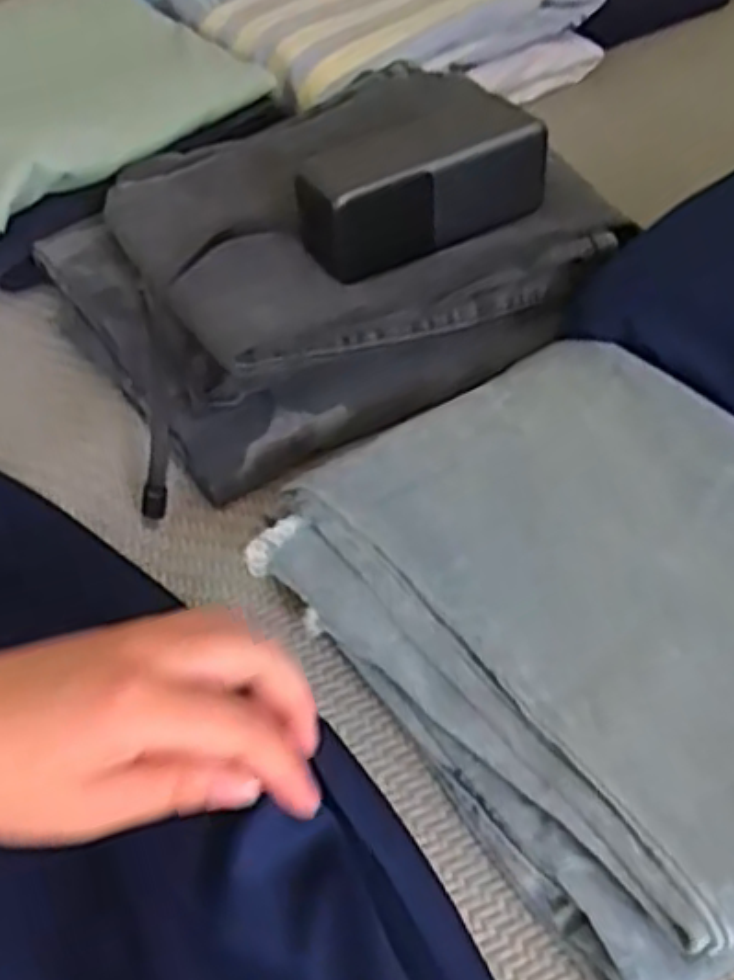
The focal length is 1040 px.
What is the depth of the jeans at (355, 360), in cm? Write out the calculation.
Edges: (114, 376), (566, 161)
Actual size ≈ 29.1 cm
Apparent size = √((566 - 114)² + (376 - 161)²) = 501 px
Depth = focal length × actual size / apparent size = 1040 × 29.1 / 501 = 60.4 cm
